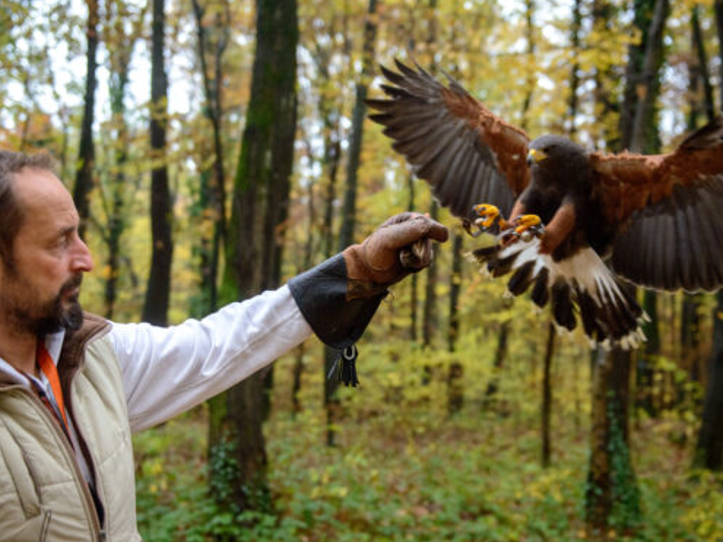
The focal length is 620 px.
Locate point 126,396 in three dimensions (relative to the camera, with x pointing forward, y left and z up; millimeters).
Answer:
(1757, 664, -355)

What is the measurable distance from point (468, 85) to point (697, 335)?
8.38m

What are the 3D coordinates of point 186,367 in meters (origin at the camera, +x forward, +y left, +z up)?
(1.80, 0.51, -0.28)

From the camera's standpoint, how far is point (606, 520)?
627 centimetres

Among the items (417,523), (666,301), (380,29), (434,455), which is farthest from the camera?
(666,301)

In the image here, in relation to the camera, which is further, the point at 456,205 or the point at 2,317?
the point at 456,205

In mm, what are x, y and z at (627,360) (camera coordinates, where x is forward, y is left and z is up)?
(6433, -2788, -934)

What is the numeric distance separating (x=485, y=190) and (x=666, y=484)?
258 inches

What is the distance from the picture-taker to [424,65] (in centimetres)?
1207

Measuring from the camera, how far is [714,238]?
319 cm

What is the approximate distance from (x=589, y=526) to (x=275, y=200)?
4668mm

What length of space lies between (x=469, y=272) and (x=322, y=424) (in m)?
6.16

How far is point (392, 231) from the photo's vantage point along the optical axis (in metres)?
1.78

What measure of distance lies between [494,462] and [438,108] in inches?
275

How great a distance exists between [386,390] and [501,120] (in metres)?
8.30

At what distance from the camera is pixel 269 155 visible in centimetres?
613

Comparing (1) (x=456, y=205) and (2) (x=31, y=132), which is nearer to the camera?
(1) (x=456, y=205)

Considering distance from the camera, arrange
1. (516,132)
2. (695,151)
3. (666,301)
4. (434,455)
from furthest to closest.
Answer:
(666,301) → (434,455) → (516,132) → (695,151)

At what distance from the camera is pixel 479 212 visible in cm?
246

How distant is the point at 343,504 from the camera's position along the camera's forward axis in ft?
23.0

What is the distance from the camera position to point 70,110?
539 inches

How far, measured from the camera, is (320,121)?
1510cm

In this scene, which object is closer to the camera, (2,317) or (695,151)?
(2,317)
